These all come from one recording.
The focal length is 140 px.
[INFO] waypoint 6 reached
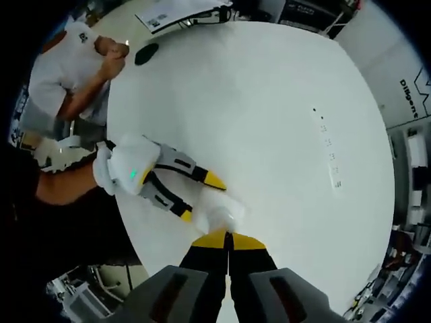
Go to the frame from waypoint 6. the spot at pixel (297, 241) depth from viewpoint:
29.6 centimetres
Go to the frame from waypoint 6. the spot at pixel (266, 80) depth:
32.4 centimetres
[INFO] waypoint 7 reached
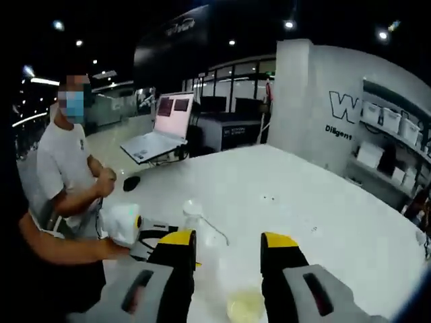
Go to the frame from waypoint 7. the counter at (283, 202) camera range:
49.7 centimetres
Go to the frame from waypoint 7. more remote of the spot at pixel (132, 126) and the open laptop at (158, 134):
The spot at pixel (132, 126)
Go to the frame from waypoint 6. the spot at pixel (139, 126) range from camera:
30.0 centimetres
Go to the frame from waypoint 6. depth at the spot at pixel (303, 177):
30.9 centimetres
